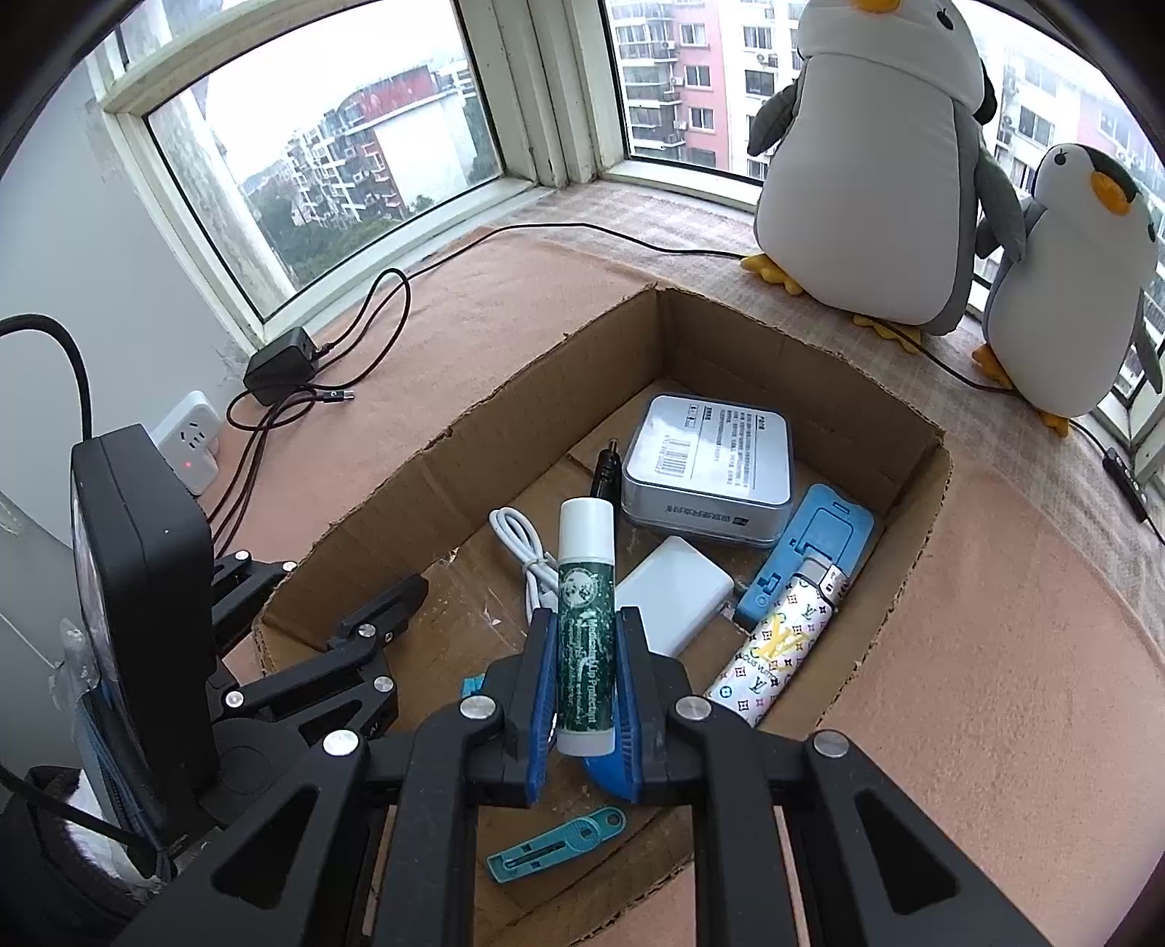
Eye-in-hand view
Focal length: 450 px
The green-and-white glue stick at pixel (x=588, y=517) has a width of 1.4 cm.
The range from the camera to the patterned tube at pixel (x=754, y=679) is 14.6 cm.
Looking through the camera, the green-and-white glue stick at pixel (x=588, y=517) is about 12.8 cm away.
